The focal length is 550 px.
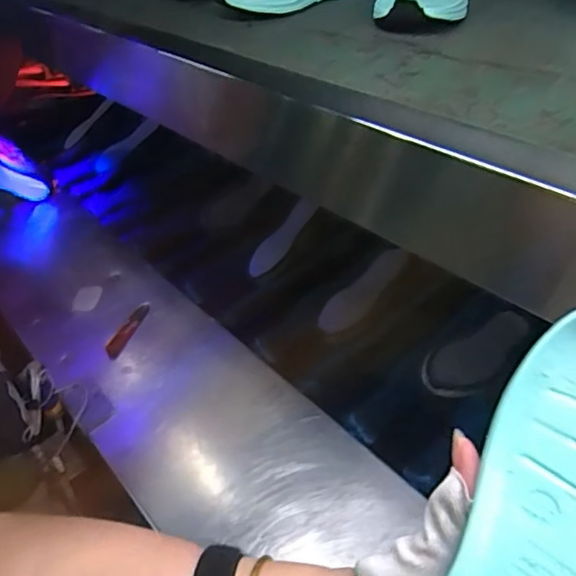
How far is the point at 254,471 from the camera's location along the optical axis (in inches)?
25.81

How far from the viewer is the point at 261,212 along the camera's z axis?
1061 mm

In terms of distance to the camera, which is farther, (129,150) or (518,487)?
(129,150)

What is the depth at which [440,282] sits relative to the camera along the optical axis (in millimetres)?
847

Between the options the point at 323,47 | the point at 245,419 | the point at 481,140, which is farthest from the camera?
the point at 245,419

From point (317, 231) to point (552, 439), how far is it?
77.5 centimetres

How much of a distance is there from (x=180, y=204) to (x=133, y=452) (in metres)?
0.62

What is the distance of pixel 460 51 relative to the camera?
1.606 ft

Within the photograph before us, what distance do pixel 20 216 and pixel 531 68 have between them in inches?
39.83

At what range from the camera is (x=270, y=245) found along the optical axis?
3.259ft

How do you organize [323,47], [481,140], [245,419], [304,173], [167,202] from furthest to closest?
[167,202]
[245,419]
[323,47]
[304,173]
[481,140]

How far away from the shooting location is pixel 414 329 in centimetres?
82.2

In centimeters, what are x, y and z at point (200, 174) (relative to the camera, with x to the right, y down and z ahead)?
(-19.5, -25.4, 120.0)

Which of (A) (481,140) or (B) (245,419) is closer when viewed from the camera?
(A) (481,140)

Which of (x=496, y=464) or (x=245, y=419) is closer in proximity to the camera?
(x=496, y=464)

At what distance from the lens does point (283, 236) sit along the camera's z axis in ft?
3.24

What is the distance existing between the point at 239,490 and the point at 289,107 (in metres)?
0.43

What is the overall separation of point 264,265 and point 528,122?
636 mm

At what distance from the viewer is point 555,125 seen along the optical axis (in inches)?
14.81

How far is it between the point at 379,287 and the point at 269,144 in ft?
1.45

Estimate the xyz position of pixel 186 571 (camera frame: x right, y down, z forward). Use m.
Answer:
(-0.053, 0.146, 0.298)

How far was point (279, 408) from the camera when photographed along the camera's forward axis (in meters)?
0.71

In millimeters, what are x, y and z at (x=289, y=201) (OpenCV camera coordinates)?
(1, -164, 1032)
